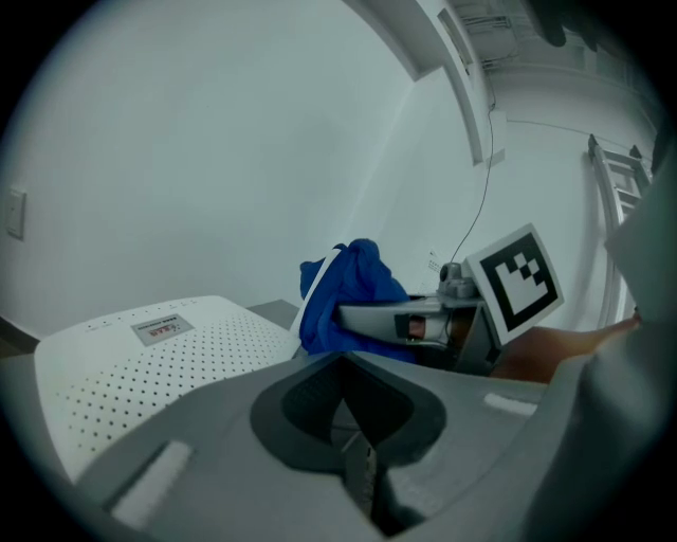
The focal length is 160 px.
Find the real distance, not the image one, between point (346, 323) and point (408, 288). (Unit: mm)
524 mm.
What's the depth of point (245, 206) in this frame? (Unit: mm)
288 mm.
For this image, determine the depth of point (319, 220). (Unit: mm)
401 mm.
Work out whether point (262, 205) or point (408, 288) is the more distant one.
Point (408, 288).
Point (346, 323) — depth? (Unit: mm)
135 mm.
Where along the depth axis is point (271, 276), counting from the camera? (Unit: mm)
372 mm.
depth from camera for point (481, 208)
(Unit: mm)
752 mm.
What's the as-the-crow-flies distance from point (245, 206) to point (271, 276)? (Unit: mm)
170 mm.
